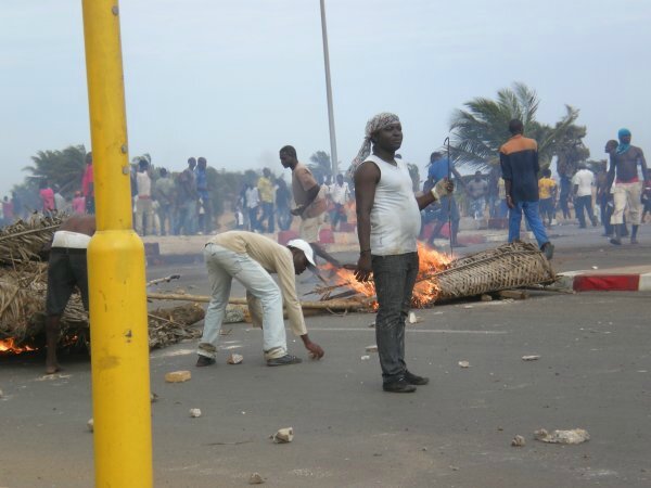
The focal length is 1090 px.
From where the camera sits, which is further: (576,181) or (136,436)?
(576,181)

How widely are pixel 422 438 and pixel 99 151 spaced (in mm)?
2930

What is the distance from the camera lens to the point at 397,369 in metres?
7.13

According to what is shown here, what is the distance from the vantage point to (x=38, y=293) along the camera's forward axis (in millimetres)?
9117

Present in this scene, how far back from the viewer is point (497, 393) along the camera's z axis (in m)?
6.88

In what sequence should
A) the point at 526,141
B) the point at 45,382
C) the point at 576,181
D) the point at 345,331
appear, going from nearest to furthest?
1. the point at 45,382
2. the point at 345,331
3. the point at 526,141
4. the point at 576,181

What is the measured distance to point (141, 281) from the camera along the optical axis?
353 cm

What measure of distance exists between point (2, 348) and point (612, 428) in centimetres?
559

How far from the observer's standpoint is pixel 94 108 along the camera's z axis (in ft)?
11.5

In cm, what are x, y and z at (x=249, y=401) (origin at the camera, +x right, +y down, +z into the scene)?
(-50, 104, 717)

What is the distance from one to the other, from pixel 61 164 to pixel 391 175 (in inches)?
1072

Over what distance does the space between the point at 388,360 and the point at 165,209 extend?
2404 cm

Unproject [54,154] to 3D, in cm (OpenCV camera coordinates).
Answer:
(-831, -275, 3341)

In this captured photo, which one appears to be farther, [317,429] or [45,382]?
[45,382]

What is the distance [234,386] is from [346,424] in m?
1.69

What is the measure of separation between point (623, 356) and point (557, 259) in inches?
394

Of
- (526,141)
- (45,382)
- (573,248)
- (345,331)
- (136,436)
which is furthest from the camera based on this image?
(573,248)

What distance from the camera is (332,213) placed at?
32.0 m

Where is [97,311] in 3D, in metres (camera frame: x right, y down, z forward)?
(-0.73, 0.22, 3.50)

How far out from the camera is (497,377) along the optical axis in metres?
7.39

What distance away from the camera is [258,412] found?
678 cm

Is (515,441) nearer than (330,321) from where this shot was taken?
Yes

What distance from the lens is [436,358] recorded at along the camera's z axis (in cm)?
838
